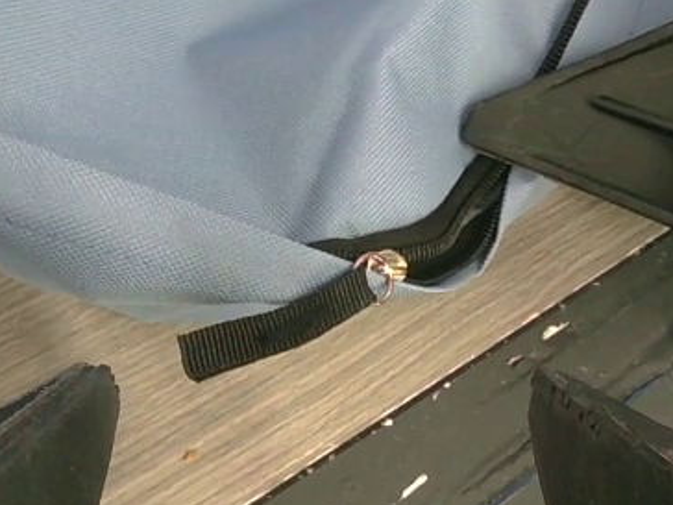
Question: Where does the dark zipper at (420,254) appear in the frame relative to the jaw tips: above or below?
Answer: Above

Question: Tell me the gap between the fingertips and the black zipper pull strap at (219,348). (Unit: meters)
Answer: Around 0.031m

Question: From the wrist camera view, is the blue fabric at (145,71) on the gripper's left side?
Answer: Yes

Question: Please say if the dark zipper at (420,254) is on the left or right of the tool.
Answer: Right

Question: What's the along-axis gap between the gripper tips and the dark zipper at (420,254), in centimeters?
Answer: Around 4.4cm

